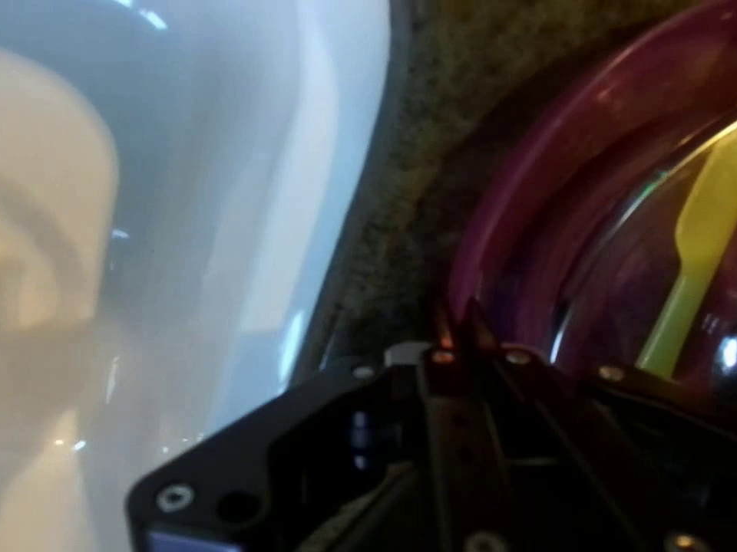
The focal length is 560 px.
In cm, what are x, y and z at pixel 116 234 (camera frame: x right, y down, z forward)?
(-15.8, -2.6, 34.6)

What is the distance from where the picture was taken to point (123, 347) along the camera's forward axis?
368mm

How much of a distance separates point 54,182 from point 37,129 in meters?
0.031

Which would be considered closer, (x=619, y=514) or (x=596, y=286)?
(x=619, y=514)

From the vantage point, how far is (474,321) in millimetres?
150

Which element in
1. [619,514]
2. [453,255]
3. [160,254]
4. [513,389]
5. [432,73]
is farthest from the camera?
[160,254]

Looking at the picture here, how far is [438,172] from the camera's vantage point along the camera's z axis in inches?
6.37

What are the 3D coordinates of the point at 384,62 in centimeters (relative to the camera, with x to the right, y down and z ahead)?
(0.4, -6.2, 16.5)

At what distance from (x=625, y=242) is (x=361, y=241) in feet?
0.237

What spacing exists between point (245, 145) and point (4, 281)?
0.616ft

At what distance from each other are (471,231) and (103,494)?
0.340 m

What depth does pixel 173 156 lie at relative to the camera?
32.1 cm

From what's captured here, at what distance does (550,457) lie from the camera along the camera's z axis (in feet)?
0.320

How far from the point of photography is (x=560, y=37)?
0.154 meters

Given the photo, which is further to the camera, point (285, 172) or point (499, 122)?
point (285, 172)

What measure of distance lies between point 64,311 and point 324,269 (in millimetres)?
251

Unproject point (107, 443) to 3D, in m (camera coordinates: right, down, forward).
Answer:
(-0.178, 0.114, 0.375)

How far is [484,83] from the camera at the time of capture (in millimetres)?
154

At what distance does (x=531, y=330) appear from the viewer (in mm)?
165

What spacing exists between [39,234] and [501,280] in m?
0.296

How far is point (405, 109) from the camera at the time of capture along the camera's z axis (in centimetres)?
15.4

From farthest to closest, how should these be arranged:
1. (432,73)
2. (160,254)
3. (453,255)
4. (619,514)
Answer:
(160,254), (453,255), (432,73), (619,514)

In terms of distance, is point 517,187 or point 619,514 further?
point 517,187
